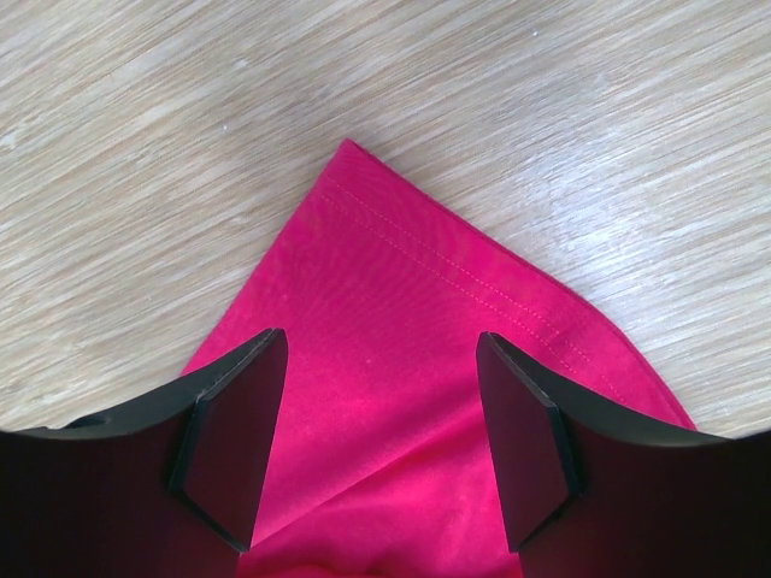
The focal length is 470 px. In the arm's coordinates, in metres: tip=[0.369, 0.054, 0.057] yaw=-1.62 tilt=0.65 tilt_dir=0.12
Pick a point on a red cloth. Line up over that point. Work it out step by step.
Red cloth: pixel (383, 288)
Going straight down, the gripper lands at: (393, 308)
Error right in the picture ≈ -0.004 m
Error up in the picture ≈ 0.009 m
Picture right, in the arm's axes = (cos(yaw), sin(yaw)) = (cos(-1.62), sin(-1.62)) = (-0.049, -0.999)
Picture up, in the arm's axes = (-sin(yaw), cos(yaw)) = (0.999, -0.049)
Move = error right × picture right + error up × picture up = -0.004 × (-0.049, -0.999) + 0.009 × (0.999, -0.049) = (0.009, 0.004) m
New position = tip + move = (0.369, 0.054) + (0.009, 0.004) = (0.378, 0.058) m
Distance to move = √(0.009² + 0.004²) = 0.010 m
Lined up before moving (within 0.02 m)? 0.010 < 0.02, so yes
